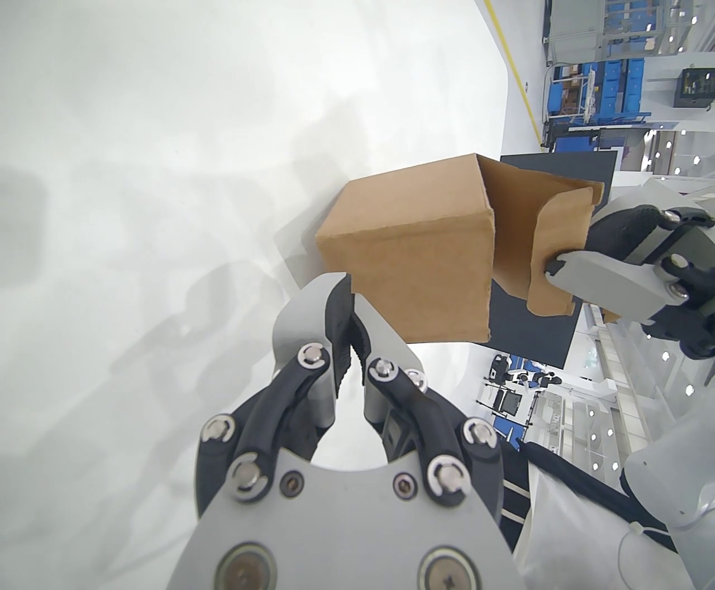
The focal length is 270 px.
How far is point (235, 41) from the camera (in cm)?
10.9
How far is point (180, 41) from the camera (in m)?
0.093
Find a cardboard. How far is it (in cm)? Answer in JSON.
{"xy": [423, 238], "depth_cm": 12.3}
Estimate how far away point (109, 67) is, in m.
0.079
